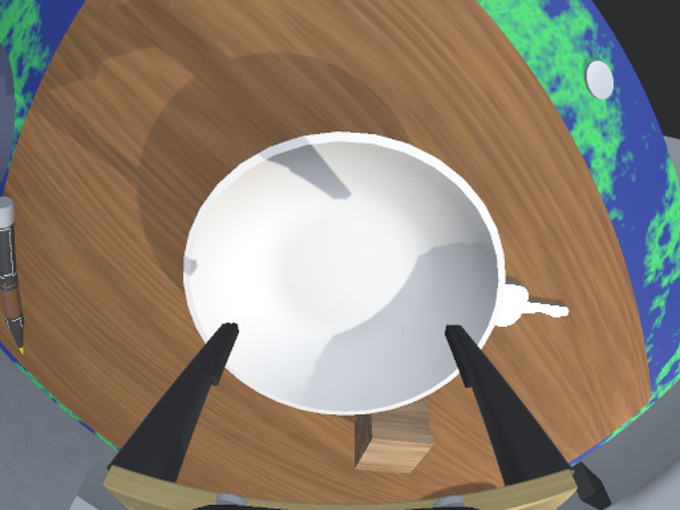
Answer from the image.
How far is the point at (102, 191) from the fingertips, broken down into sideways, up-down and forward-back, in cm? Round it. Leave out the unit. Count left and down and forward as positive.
[12, -4, 5]
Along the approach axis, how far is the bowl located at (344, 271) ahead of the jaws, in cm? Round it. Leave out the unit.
4
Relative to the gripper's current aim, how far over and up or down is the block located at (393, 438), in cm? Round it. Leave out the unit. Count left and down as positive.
[-3, 8]
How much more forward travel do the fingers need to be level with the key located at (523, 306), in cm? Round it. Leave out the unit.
4
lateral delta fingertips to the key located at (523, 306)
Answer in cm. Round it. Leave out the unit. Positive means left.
-9
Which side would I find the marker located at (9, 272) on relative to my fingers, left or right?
left
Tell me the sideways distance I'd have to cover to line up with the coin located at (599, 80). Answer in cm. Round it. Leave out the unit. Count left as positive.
-12
